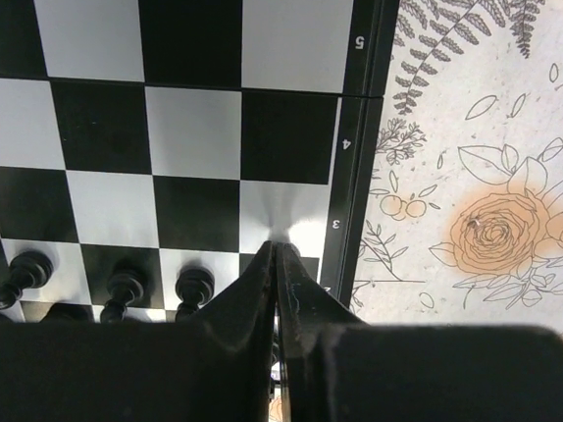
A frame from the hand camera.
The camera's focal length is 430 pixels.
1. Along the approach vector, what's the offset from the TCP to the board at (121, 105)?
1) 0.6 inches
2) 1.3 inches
2
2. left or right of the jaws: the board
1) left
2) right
1
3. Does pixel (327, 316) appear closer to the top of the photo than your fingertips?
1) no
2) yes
1
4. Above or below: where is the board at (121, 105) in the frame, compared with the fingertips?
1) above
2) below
1
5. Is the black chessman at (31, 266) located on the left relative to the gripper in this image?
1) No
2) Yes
2
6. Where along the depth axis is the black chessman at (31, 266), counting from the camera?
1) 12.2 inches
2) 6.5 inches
2
